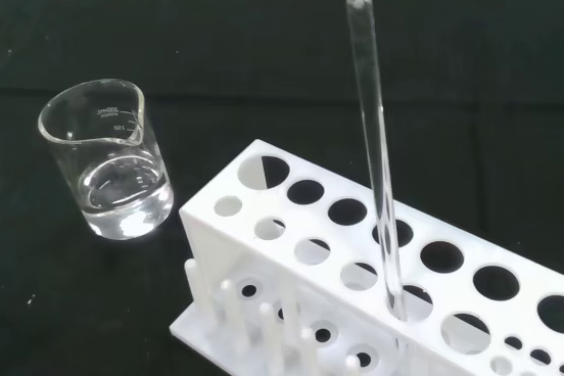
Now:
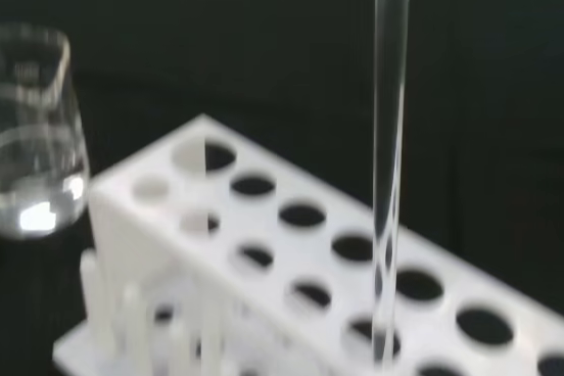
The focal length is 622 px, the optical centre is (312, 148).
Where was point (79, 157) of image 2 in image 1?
[161, 175]
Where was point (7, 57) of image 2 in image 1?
[91, 100]
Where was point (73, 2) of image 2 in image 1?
[121, 20]
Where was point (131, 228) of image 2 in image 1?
[217, 235]
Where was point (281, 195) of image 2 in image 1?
[329, 197]
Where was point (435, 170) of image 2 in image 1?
[459, 138]
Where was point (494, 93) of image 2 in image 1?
[507, 55]
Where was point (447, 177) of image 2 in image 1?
[469, 143]
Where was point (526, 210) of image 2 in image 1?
[541, 165]
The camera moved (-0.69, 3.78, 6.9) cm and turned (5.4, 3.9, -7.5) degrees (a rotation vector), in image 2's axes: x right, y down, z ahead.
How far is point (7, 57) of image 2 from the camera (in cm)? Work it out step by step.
Match in image 1: (91, 100)
Lens distortion: small
Without the rotation = (91, 100) rotated by (-5.4, -3.9, 7.5) degrees = (48, 126)
Parallax in y = 126 - 57 = 69 px
Pixels from centre = 126 - 148 = -22 px
Depth = (focal length * move down - pixels from centre * move ahead) / parallax = (622 * 3.78 - (-22) * 6.9) / 69 = (2351.16 - (-151.8)) / 69 = 2502.96 / 69 = 36.3 cm
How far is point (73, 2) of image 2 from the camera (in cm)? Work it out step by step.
Match in image 1: (121, 20)
Lens distortion: small
Without the rotation = (121, 20) rotated by (-5.4, -3.9, 7.5) degrees = (92, 51)
Parallax in y = 51 - 2 = 49 px
Pixels from centre = 51 - 148 = -97 px
Depth = (focal length * move down - pixels from centre * move ahead) / parallax = (622 * 3.78 - (-97) * 6.9) / 49 = (2351.16 - (-669.3)) / 49 = 3020.46 / 49 = 61.6 cm
